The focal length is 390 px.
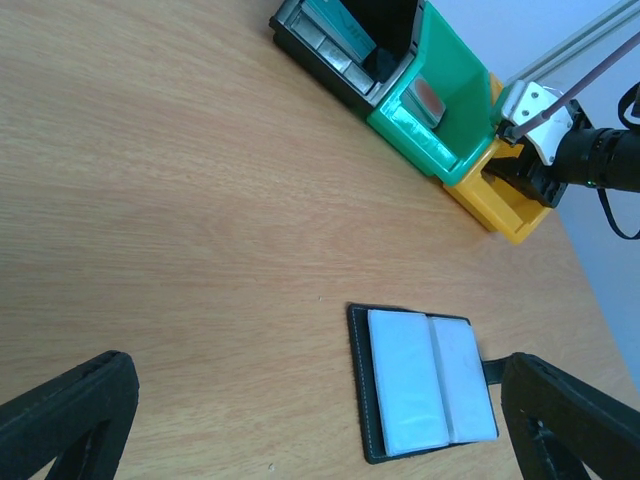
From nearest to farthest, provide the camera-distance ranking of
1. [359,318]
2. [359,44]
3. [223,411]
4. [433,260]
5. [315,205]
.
[223,411]
[359,318]
[315,205]
[433,260]
[359,44]

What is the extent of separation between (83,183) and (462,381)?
1.000ft

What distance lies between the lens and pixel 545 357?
0.450 meters

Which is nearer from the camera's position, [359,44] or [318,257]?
[318,257]

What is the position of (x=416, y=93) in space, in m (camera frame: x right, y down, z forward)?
(0.117, -0.169, 0.458)

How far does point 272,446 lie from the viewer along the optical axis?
8.41 inches

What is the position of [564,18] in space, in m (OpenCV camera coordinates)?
(0.426, -0.376, 0.666)

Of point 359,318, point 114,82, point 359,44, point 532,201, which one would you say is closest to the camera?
point 114,82

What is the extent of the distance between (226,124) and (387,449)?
249 mm

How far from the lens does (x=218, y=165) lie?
0.268m

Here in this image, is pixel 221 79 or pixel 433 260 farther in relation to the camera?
pixel 433 260

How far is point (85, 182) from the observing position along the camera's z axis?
0.208 metres

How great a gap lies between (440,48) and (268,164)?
30.2 centimetres

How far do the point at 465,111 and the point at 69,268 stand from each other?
17.33 inches

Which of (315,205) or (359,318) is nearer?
(359,318)

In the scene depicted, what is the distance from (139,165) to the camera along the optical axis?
23.1 centimetres

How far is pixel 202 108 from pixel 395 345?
222 mm

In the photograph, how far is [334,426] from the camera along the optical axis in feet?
0.796

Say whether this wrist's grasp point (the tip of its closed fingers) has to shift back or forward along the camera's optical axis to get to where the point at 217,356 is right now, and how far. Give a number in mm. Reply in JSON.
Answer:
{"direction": "forward", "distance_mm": 120}

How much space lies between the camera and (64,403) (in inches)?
2.71

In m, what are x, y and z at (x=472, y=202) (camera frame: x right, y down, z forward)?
(0.172, -0.038, 0.432)

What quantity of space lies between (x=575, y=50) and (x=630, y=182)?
50.8 cm

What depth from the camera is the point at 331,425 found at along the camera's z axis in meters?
0.242

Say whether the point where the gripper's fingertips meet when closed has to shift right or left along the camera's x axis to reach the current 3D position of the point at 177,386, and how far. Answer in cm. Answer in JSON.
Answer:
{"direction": "left", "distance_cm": 7.1}

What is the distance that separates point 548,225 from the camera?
0.637 meters

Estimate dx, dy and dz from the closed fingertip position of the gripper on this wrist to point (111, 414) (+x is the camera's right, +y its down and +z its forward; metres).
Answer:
(-0.045, 0.004, -0.012)

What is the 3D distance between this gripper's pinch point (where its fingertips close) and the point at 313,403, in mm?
160
